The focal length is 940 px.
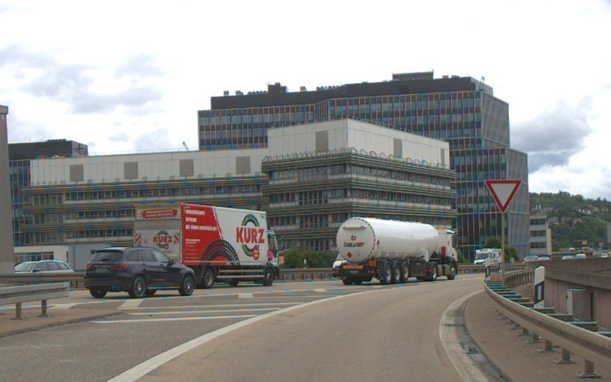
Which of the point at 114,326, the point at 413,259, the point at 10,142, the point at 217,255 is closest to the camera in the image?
the point at 114,326

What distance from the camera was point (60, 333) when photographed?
56.1 ft

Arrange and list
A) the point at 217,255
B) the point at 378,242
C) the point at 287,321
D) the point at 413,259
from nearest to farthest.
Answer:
the point at 287,321 → the point at 217,255 → the point at 378,242 → the point at 413,259

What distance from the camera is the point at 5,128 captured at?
124 ft

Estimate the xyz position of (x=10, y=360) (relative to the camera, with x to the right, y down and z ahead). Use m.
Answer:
(-4.11, 2.24, 12.89)

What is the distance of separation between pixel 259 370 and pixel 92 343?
4.19 meters

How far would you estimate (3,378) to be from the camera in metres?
11.1

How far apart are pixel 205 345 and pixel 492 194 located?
9.21 metres

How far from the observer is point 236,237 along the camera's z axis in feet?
144

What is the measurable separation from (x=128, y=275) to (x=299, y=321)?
37.1 feet

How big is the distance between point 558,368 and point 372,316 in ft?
35.3

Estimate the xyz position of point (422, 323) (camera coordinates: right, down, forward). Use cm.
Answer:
(259, 278, 2072)

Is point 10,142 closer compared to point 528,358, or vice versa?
point 528,358

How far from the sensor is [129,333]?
17.3m

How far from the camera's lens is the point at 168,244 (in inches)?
1533

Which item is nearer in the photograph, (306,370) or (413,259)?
(306,370)

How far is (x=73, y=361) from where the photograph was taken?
1290 centimetres

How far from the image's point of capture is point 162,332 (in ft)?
57.5

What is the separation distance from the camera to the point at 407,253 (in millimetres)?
52586

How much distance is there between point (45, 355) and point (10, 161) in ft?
85.1

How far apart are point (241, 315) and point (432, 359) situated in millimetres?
9165

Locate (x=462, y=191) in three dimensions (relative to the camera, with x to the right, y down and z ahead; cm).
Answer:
(361, 2, 2180)

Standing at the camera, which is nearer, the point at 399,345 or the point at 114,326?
the point at 399,345
